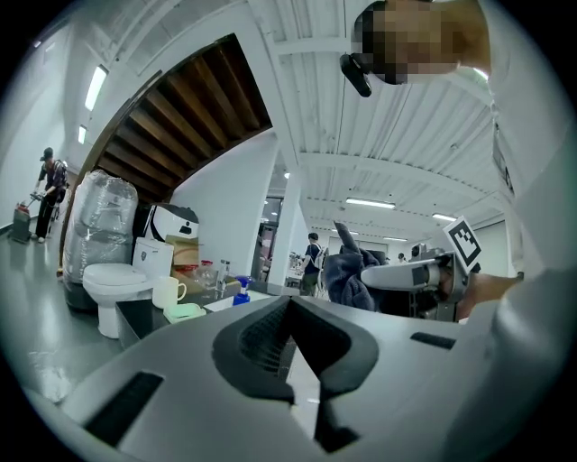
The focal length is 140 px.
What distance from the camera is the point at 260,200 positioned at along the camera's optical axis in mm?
1532

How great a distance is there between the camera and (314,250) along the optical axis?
102.72 inches

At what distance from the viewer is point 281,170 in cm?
333.6

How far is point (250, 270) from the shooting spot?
4.858 ft

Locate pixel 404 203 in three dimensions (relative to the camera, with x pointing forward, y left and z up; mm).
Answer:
(2973, -3103, 723)

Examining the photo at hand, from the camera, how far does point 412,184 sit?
2.204 metres

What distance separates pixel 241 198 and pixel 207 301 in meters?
1.309

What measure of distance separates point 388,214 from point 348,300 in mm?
4693

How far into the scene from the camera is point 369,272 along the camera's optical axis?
0.466 ft

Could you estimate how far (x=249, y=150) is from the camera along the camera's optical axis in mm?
1750

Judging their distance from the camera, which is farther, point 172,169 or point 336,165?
point 336,165

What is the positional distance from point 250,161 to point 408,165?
265.1cm

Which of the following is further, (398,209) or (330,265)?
(398,209)

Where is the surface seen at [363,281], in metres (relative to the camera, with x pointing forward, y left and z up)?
(0.144, -0.089, -0.061)

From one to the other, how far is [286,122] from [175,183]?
187.9cm

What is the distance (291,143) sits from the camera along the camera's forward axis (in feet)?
5.770

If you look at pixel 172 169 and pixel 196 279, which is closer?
pixel 196 279

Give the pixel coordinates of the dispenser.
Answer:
[242, 291]
